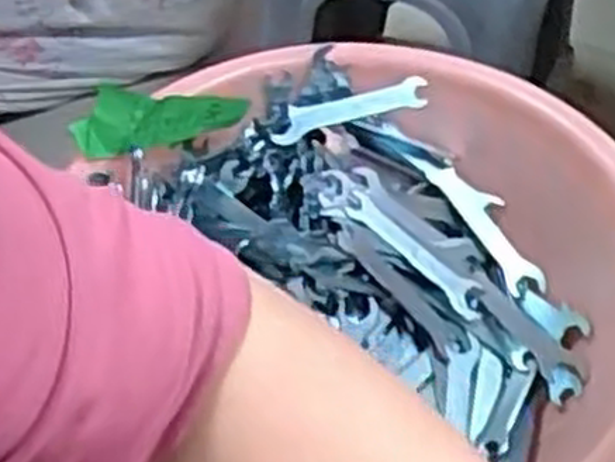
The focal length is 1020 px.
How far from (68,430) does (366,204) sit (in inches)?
17.48

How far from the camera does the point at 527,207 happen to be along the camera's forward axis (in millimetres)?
719

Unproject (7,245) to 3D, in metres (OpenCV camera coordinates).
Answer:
(-0.074, 0.004, 0.248)

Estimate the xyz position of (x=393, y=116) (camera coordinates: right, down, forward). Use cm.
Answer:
(6.0, -8.1, 72.5)

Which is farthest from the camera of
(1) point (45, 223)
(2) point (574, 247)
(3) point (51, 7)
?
(3) point (51, 7)

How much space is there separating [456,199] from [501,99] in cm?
7.9

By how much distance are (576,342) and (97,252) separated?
17.98 inches

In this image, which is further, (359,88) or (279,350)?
(359,88)

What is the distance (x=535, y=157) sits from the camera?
27.36 inches

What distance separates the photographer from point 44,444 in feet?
0.873

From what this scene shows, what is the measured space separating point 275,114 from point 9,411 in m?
0.476

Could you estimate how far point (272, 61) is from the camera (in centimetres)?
72.7

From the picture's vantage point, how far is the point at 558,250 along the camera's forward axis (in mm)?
697

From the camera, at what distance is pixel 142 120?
0.659 metres

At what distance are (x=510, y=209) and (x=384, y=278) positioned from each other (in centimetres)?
10.8

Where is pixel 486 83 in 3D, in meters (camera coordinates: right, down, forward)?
(0.121, -0.100, 0.705)

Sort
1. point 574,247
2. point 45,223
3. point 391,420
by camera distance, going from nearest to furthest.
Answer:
point 45,223 → point 391,420 → point 574,247

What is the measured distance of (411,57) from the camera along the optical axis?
72.1 centimetres

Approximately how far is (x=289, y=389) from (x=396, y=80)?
17.91 inches

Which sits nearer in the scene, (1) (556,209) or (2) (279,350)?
(2) (279,350)

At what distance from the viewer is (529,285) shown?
0.711 metres

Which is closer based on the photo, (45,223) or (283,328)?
(45,223)

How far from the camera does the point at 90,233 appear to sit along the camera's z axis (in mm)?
275
